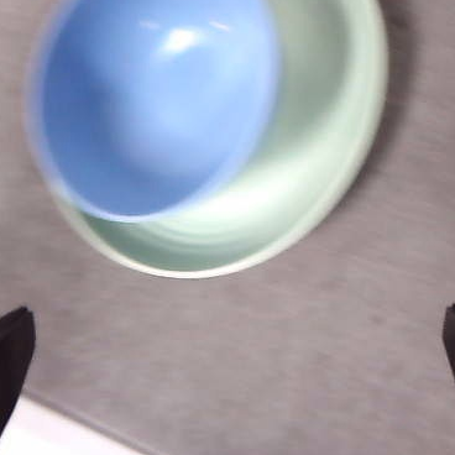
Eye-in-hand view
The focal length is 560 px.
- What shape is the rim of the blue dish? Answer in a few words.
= Round, like a circle
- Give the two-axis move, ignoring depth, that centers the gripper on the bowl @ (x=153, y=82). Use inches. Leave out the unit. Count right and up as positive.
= (-2, 1)
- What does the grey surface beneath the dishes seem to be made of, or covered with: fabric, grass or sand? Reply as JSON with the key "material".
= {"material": "fabric"}
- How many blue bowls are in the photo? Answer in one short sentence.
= There is one blue bowl.
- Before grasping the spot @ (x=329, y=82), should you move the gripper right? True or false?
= True.
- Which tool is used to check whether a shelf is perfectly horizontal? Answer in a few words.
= A spirit level
